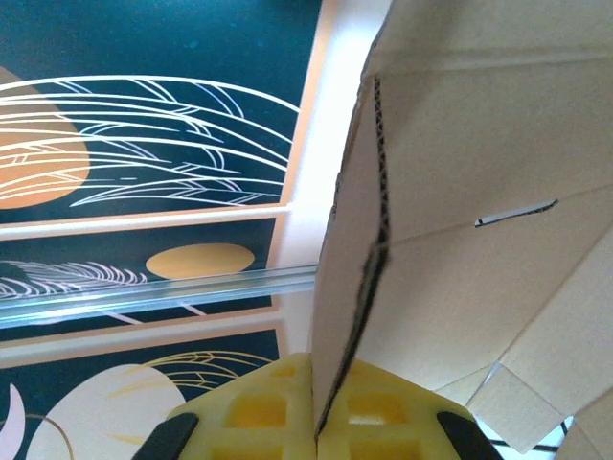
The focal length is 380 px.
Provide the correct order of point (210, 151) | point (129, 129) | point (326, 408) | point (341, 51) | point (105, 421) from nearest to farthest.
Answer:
point (326, 408), point (341, 51), point (129, 129), point (210, 151), point (105, 421)

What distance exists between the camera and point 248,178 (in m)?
0.44

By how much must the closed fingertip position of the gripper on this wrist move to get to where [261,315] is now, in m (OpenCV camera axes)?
(-0.088, 0.124, 0.642)

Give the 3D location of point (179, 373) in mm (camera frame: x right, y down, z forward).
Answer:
(-226, 248, 671)

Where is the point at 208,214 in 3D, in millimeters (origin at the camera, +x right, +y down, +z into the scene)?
(-130, -26, 503)

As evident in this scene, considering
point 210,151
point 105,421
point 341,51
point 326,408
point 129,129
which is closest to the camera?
point 326,408

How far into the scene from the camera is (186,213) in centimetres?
49.0

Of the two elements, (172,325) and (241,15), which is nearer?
(241,15)

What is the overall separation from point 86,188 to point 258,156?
0.19 m

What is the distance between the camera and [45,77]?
273 millimetres

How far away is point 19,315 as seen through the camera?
0.65 metres

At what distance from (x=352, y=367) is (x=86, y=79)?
0.30 metres

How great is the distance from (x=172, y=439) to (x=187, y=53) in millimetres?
282

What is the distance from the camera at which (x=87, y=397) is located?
2.076ft

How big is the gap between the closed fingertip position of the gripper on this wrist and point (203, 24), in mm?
254

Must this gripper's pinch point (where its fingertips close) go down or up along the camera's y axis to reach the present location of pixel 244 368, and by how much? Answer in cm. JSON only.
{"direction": "down", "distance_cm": 21.2}

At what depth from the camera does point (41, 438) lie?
0.60m

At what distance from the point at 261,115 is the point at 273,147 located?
0.166 ft

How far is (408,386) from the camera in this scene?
7.1cm

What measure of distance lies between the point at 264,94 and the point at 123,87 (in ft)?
0.37

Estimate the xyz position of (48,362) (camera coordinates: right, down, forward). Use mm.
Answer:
(-443, 221, 643)

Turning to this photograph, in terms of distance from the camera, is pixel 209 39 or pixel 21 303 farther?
pixel 21 303

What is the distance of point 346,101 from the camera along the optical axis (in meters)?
0.35

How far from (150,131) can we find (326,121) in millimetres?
165

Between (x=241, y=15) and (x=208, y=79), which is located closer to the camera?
(x=241, y=15)

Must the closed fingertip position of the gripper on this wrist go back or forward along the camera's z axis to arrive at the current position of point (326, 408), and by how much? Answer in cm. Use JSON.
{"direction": "back", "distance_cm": 2.9}

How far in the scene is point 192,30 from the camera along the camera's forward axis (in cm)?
26.0
